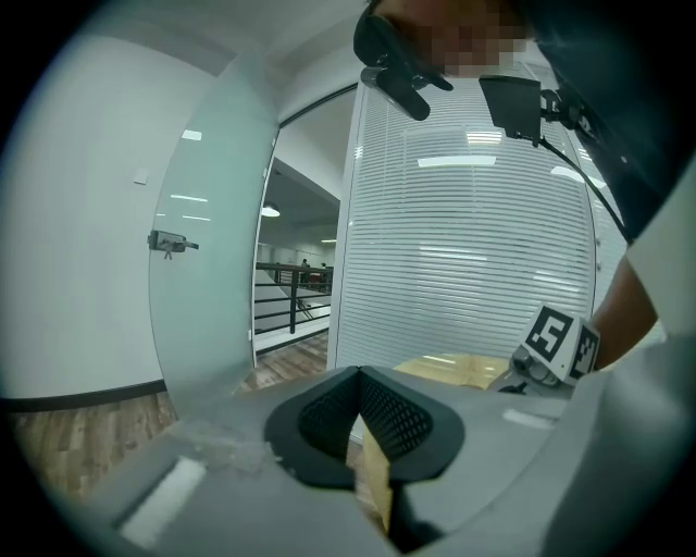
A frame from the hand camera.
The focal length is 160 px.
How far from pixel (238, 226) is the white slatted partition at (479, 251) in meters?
1.406
